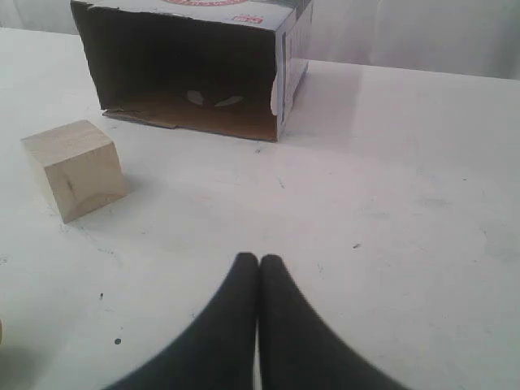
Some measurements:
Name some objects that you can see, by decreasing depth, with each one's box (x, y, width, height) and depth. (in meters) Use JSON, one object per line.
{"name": "open cardboard box", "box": [72, 0, 241, 141], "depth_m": 0.549}
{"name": "wooden block", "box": [22, 120, 104, 103], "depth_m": 0.346}

